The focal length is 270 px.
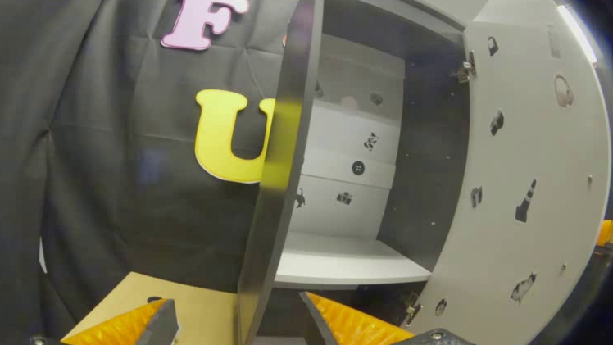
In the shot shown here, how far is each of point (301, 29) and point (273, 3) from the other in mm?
674

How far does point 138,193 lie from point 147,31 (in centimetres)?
75.8

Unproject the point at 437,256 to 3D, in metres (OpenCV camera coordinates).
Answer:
(0.319, 0.212, 0.530)

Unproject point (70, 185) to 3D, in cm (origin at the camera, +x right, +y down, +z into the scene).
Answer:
(-86.7, 6.0, 68.2)

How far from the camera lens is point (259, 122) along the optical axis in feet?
2.940

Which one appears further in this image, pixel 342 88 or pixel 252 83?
pixel 252 83

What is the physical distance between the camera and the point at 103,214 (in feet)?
2.418

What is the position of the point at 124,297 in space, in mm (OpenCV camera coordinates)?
(-563, 482, 610)

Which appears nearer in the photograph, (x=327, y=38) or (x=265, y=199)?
(x=265, y=199)

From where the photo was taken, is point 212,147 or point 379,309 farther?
point 212,147

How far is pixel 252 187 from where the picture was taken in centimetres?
88.6

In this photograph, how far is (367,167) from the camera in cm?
78.0

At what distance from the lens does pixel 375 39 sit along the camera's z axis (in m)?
0.672

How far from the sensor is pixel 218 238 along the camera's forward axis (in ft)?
2.823

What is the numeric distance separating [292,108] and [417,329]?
624mm

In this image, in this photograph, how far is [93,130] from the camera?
0.699 metres

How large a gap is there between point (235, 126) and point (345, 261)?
0.615m

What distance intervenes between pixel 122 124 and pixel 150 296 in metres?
0.718

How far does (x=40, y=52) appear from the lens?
456 millimetres

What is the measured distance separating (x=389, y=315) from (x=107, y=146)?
1.099 metres

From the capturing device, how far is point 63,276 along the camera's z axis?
0.660 m
